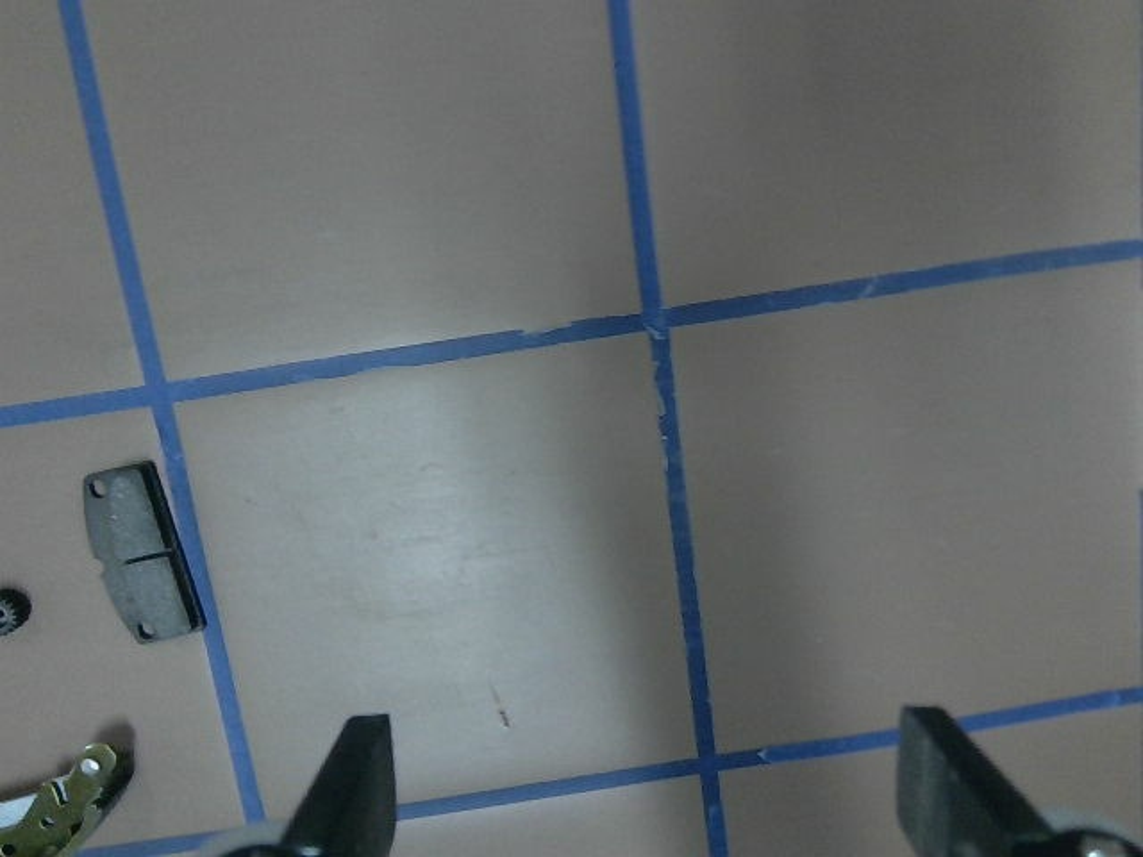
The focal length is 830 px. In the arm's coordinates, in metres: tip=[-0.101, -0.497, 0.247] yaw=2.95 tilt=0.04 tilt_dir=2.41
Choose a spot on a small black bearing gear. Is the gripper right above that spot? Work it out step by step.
Small black bearing gear: pixel (13, 602)
Where the gripper would land: (586, 478)
Offset right in the picture ≈ -0.284 m
Offset up in the picture ≈ -0.052 m
Picture right, in the arm's axes = (cos(yaw), sin(yaw)) = (cos(2.95), sin(2.95)) = (-0.982, 0.190)
Picture up, in the arm's axes = (-sin(yaw), cos(yaw)) = (-0.190, -0.982)
Move = offset right · picture right + offset up · picture up = -0.284 · (-0.982, 0.190) + (-0.052) · (-0.190, -0.982) = (0.289, -0.003) m
Target = tip + move = (-0.101, -0.497) + (0.289, -0.003) = (0.188, -0.500) m
Distance to move = √(0.289² + (-0.003)²) = 0.289 m
Lined up (within 0.02 m)? 0.289 ≥ 0.02, so no
